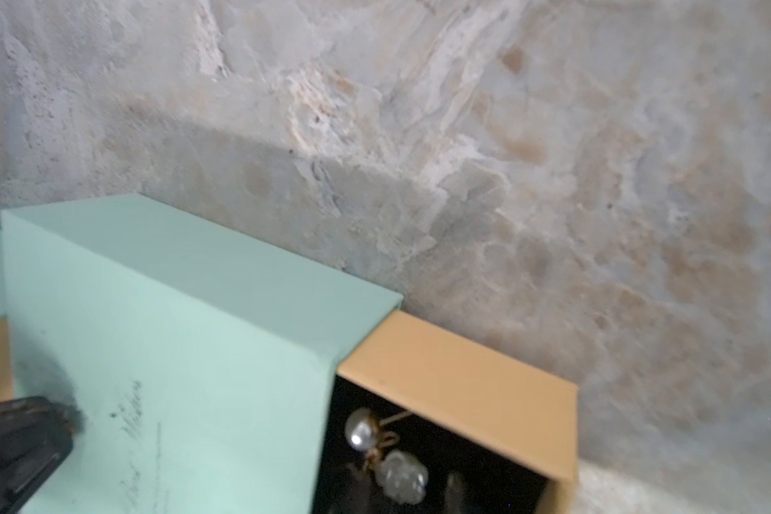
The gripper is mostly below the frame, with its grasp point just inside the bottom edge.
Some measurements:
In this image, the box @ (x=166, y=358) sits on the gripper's left.
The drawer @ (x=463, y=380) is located 29 millimeters from the end effector's fingertips.
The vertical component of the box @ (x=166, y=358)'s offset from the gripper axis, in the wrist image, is 26 millimeters up.
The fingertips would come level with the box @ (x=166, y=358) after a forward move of 12 millimeters.
